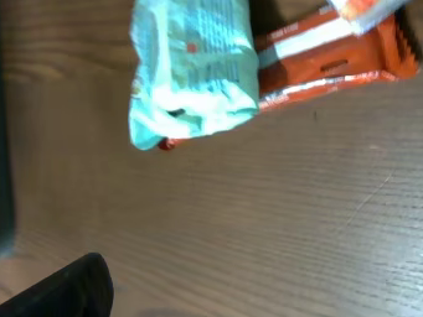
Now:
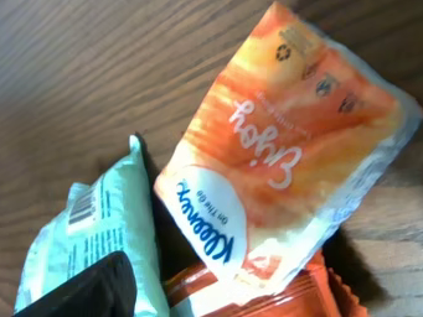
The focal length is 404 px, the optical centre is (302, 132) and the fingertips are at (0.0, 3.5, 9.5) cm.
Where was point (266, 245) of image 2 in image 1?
out of view
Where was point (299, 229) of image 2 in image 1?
out of view
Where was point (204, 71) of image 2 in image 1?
out of view
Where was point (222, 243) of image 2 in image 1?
out of view
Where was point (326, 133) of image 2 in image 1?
out of view
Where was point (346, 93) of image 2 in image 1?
out of view
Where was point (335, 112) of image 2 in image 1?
out of view
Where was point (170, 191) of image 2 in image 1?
out of view
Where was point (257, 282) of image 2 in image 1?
[362, 7]
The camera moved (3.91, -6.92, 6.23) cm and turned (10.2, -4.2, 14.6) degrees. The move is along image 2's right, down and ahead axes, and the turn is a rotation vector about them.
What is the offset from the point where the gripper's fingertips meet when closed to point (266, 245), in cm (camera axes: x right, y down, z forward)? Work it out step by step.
Same point in image 1: out of view, so can't triangulate
Depth by eye ≈ 10.8 cm
Right of the camera = (x − centre x) × depth ÷ focal length = (266 − 302) × 10.8 ÷ 404 = -1.0 cm
Down from the camera = (y − centre y) × depth ÷ focal length = (245 − 132) × 10.8 ÷ 404 = 3.0 cm
Offset = (right, down, depth) − fingertips = (-1.0, 3.0, 10.8) − (0.0, 3.5, 9.5) = (-1.0, -0.5, 1.3) cm
Is that point where the fingertips would close? maybe
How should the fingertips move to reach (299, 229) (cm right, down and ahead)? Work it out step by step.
Same point in image 1: out of view, so can't triangulate
Depth by eye ≈ 10.7 cm
Right of the camera = (x − centre x) × depth ÷ focal length = (299 − 302) × 10.7 ÷ 404 = -0.1 cm
Down from the camera = (y − centre y) × depth ÷ focal length = (229 − 132) × 10.7 ÷ 404 = 2.6 cm
Offset = (right, down, depth) − fingertips = (-0.1, 2.6, 10.7) − (0.0, 3.5, 9.5) = (-0.1, -0.9, 1.2) cm
Is that point where the fingertips would close? maybe
